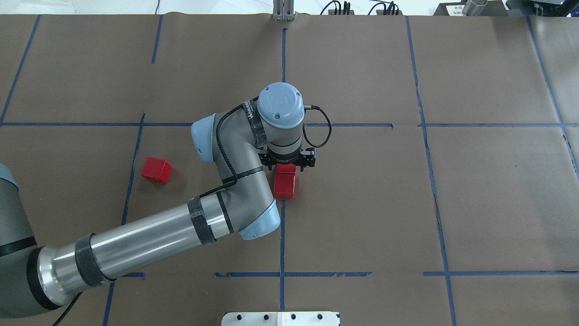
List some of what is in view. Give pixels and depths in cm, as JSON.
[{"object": "metal cup", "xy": [472, 7], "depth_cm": 107.7}, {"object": "aluminium frame post", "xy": [282, 10], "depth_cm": 99.2}]
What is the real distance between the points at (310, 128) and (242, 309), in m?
0.496
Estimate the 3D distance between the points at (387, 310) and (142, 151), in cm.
74.1
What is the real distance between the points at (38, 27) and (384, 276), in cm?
128.2
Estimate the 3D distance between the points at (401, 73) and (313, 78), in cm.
27.2
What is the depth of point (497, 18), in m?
1.042
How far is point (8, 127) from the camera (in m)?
0.890
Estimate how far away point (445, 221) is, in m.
0.801
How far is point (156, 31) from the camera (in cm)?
101.4
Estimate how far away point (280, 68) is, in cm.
97.1
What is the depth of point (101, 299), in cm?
73.2
